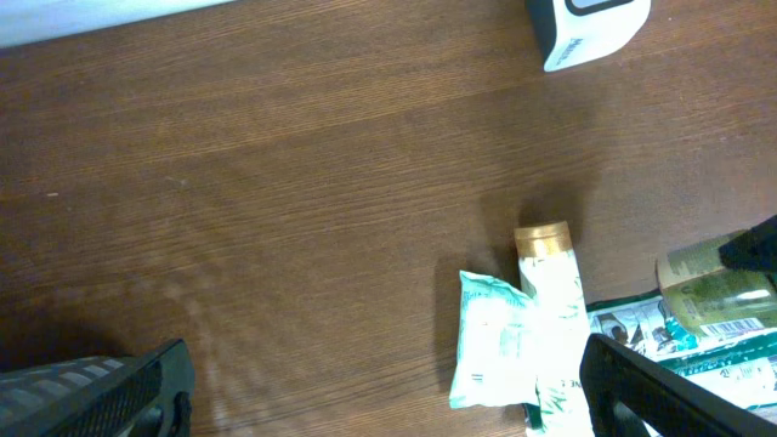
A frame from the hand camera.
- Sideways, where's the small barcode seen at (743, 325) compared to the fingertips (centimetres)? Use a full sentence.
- Measured sideways from the fingers, the position of the small barcode seen at (743, 325) is 23.9 centimeters right.
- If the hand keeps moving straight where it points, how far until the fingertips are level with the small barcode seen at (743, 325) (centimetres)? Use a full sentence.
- The remaining forward travel before the fingers are even with the small barcode seen at (743, 325) is 13.4 centimeters.
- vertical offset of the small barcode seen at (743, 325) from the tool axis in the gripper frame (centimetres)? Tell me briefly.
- Go 10.8 centimeters down.
